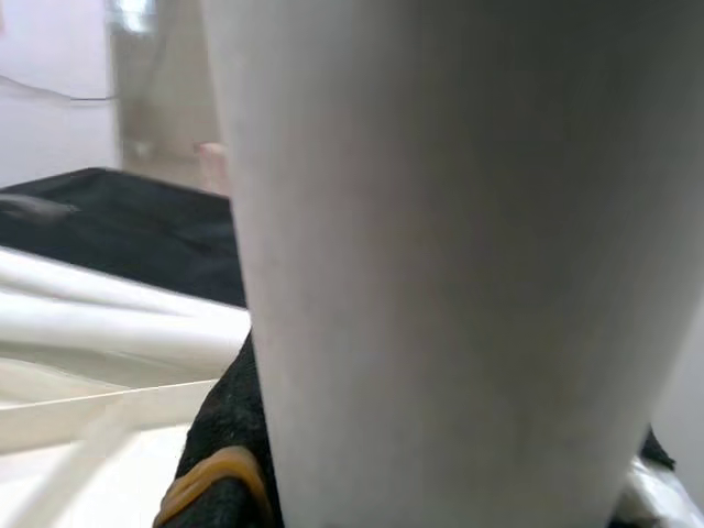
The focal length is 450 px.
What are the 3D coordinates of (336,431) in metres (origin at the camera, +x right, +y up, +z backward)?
(-0.002, -0.024, -0.060)

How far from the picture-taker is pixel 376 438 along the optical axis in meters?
0.058

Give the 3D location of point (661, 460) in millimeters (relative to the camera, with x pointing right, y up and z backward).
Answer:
(46, -30, -66)

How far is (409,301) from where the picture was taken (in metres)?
0.051

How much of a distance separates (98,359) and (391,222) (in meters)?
0.386

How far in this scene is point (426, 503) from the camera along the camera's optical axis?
0.061 m

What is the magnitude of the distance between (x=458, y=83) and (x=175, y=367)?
368 mm

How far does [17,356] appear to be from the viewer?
35.3cm

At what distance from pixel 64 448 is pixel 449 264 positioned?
32.7cm

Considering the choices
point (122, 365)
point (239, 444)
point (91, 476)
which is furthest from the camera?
point (122, 365)

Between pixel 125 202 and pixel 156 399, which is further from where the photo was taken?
pixel 125 202

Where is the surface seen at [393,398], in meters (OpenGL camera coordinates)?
(0.005, -0.018, -0.056)

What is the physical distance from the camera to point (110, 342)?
0.368m

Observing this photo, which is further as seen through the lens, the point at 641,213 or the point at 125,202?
the point at 125,202

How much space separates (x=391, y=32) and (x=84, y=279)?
17.53 inches

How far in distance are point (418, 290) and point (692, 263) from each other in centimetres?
3.2

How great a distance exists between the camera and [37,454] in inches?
10.70

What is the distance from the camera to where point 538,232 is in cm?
4.6

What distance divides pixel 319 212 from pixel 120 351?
0.380m

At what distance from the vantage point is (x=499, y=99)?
0.139ft

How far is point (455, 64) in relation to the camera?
0.138 ft

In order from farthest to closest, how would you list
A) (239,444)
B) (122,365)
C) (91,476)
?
(122,365) > (91,476) > (239,444)

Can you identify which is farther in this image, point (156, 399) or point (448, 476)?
point (156, 399)
